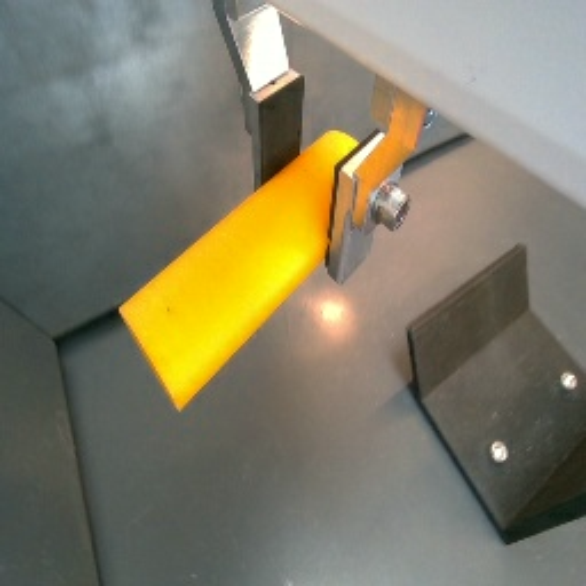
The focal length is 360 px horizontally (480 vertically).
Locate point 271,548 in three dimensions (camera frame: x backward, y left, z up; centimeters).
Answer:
(-20.1, 0.8, -10.7)

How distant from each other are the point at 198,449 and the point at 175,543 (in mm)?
41

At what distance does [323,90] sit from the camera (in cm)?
30.9

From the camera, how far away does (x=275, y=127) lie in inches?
5.41

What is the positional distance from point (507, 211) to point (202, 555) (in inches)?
13.35

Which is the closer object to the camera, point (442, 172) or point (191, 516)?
point (191, 516)

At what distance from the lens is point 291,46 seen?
11.58 inches

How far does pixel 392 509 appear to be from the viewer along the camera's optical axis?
21.4 centimetres

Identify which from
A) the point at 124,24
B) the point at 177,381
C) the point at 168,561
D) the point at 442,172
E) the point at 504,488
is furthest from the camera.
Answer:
the point at 442,172

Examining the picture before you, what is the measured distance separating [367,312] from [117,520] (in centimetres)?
19.5

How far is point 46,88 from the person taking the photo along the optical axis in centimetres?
22.8

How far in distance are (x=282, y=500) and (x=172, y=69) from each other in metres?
0.233

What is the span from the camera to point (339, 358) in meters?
0.258

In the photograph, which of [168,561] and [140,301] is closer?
[140,301]

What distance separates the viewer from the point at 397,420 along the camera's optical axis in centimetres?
23.9

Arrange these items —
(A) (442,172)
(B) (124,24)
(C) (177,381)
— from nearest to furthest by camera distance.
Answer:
(C) (177,381)
(B) (124,24)
(A) (442,172)

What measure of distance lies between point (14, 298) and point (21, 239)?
2.9cm

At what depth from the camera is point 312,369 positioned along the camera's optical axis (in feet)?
0.828

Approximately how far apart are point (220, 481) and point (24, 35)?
240 mm

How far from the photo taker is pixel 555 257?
0.317m

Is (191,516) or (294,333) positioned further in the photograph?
(294,333)

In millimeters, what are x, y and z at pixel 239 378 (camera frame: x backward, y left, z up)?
(-245, 32, -43)

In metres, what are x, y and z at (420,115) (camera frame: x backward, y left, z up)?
(-0.102, -0.038, 0.038)
